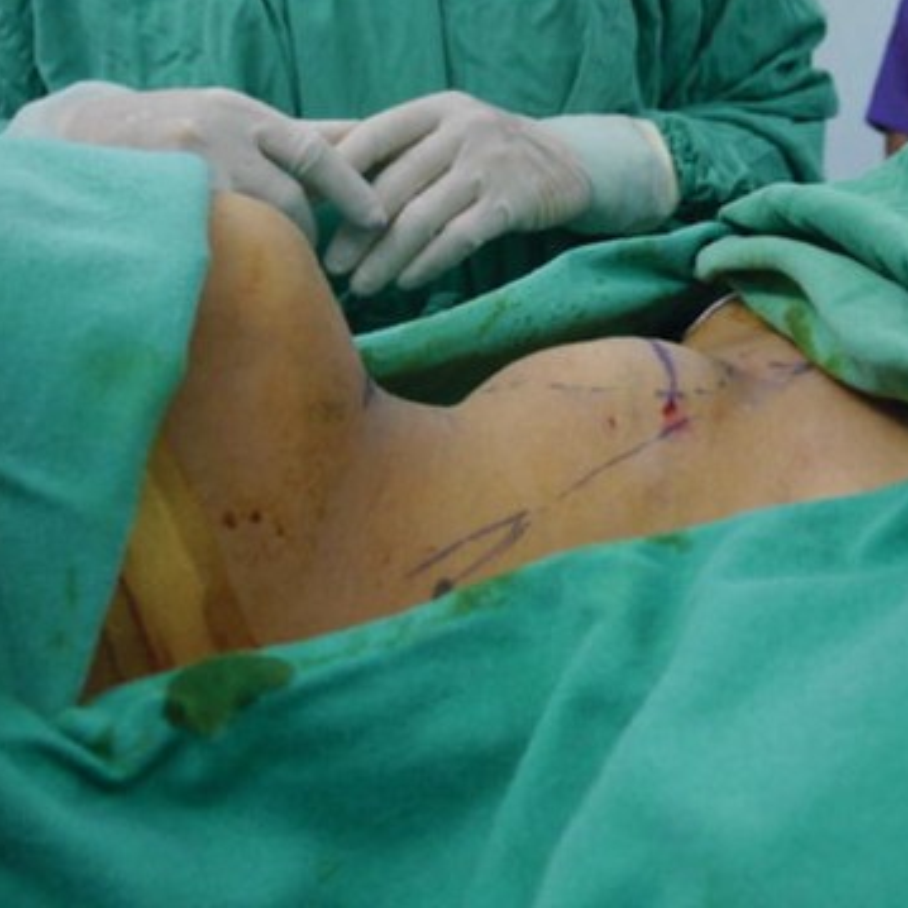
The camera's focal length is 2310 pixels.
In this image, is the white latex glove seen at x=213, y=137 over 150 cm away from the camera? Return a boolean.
false

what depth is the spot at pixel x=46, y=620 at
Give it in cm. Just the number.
79.0

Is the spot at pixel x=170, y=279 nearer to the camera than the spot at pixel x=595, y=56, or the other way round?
spot at pixel x=170, y=279

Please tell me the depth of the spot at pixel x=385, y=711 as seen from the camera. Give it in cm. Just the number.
79.3

